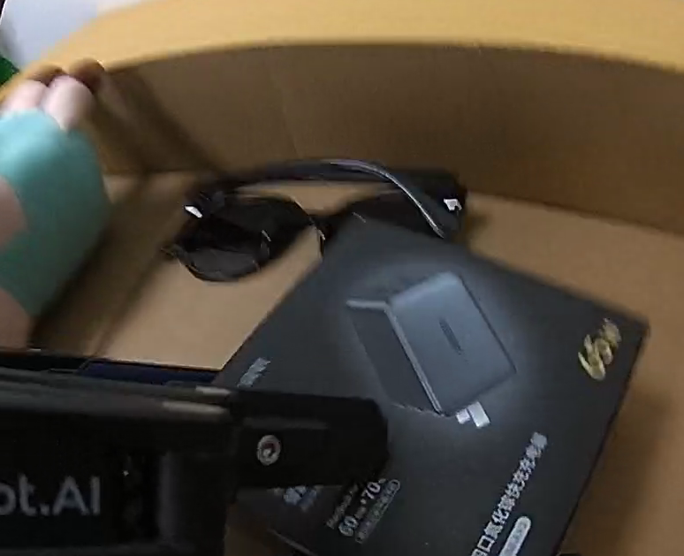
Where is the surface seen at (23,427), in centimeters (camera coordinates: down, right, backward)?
(1.5, -4.0, -5.7)

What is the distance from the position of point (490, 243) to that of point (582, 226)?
0.156ft

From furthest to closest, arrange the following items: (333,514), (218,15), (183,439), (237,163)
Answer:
(218,15) > (237,163) > (333,514) > (183,439)

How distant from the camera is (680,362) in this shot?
185 millimetres

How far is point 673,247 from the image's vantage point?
0.226 m

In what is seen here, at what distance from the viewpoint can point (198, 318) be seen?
246mm

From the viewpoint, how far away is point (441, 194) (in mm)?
238

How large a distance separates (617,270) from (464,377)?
120 mm

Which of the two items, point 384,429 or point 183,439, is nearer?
point 183,439

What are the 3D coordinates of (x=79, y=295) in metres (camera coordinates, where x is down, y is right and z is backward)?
(0.002, -0.144, -0.275)

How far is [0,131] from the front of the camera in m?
0.228

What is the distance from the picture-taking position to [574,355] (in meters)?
0.147

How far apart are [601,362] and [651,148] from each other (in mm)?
118

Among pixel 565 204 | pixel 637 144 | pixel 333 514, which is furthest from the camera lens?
pixel 565 204

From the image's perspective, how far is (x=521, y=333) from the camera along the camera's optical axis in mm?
154

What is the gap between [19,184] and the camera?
0.696 feet

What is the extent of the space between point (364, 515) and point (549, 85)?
0.182 meters

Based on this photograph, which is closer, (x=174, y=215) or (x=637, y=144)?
(x=637, y=144)

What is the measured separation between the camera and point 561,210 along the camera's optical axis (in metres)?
0.251

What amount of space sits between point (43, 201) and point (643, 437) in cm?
26.8

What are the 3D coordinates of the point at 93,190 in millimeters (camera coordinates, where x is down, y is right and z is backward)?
(-49, -122, -248)

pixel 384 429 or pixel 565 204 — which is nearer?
pixel 384 429

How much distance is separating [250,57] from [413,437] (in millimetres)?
199
